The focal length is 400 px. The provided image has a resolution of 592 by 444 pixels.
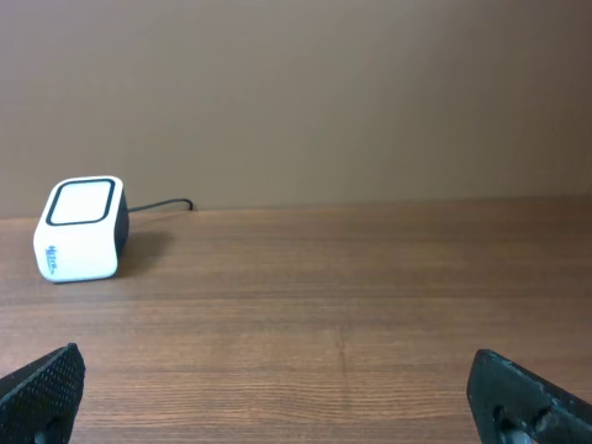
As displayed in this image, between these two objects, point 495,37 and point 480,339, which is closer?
point 480,339

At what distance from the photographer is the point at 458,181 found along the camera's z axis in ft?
2.090

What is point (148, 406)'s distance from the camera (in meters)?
0.300

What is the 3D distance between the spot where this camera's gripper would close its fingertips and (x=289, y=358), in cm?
26.3

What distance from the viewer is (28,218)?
0.613m

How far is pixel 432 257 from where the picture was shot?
0.493 metres

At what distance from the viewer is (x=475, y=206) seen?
24.51 inches

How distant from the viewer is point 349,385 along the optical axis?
12.54 inches

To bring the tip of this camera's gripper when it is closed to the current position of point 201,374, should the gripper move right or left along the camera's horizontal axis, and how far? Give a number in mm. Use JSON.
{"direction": "left", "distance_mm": 74}

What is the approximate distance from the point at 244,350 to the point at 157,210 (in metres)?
0.352

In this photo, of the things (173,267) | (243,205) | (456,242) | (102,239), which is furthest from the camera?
(243,205)

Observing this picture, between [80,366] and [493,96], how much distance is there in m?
0.627

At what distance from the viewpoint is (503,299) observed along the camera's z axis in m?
0.417

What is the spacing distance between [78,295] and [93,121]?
26.5 cm

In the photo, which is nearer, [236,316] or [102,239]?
[236,316]

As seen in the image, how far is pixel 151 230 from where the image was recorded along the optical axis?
0.569m

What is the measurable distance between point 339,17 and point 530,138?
0.339m

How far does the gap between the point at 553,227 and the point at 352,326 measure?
0.360 m

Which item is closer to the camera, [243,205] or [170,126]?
[170,126]

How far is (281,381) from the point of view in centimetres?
32.2

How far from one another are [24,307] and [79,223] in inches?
4.13

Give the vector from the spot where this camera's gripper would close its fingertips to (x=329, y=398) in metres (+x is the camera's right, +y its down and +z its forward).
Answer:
(0.030, 0.100, 0.212)

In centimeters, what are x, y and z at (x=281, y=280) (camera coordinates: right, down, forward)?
(-1.7, 6.6, 45.3)

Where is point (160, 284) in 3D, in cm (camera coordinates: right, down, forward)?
(-15.4, 7.1, 44.8)

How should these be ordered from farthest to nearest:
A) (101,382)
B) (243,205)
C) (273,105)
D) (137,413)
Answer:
(243,205) > (273,105) > (101,382) > (137,413)

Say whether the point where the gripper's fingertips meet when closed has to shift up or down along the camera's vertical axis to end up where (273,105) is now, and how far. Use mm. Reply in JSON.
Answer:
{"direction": "up", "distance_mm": 200}

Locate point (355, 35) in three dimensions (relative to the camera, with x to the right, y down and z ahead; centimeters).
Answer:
(7.8, -24.7, 53.0)
